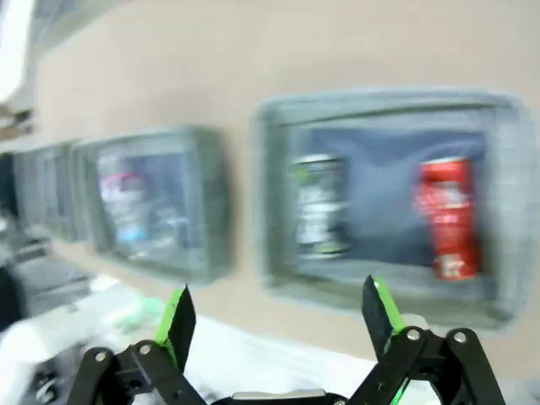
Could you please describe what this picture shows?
A blurry view past a black and green gripper shows grey bins on a beige surface, with two cans in the nearest bin and clear plastic bottles in another.
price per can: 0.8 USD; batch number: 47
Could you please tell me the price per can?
0.8 USD
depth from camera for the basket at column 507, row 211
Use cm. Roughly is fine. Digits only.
23
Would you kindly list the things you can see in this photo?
There are grey bins, a red can, a dark and silver can, some clear plastic bottles, and a black gripper with green parts.
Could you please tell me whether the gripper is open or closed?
It is open.
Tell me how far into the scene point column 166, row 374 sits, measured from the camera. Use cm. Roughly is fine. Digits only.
8
